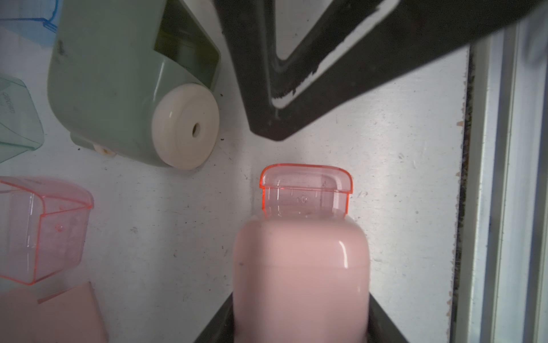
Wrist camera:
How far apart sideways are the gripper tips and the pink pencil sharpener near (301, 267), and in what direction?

right: 0.004 m

